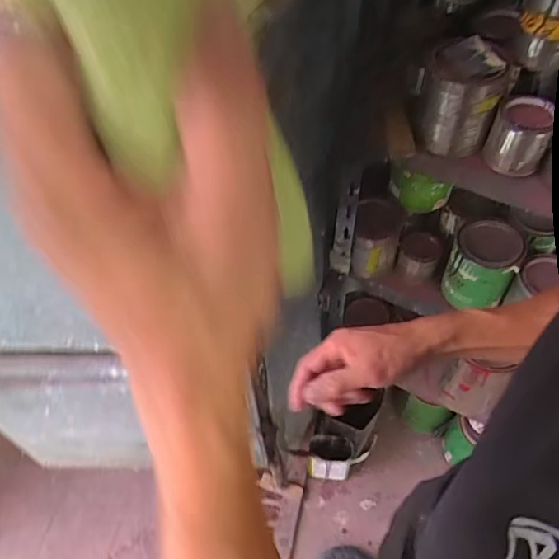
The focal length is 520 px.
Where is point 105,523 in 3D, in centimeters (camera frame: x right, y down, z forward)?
(-48.4, 67.6, 143.8)

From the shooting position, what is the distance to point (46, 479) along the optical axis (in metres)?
1.480

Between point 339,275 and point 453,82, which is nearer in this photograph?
point 453,82

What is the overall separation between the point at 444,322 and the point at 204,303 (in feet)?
1.366

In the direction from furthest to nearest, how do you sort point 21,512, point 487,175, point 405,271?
point 21,512
point 405,271
point 487,175

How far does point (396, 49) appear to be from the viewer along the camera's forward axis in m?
0.754

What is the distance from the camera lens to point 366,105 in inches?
30.43

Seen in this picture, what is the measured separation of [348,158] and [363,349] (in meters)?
0.402

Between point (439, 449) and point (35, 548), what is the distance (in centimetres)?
118.0

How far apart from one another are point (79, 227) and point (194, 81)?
1.97 inches

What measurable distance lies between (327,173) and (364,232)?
12.4 centimetres

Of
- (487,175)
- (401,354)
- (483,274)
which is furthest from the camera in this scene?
(483,274)

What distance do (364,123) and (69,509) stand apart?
1.314 m

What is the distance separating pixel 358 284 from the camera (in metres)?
1.005

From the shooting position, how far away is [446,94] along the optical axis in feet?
2.135

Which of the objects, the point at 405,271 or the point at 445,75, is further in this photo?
the point at 405,271

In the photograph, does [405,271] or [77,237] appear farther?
[405,271]

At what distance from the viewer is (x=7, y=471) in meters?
1.495

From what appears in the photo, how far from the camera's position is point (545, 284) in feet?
2.769

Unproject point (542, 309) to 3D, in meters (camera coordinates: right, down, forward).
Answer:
(0.264, 0.030, 0.522)

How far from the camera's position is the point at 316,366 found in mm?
533

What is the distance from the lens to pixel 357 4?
0.655 m

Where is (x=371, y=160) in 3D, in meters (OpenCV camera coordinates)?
(0.142, -0.183, 0.809)
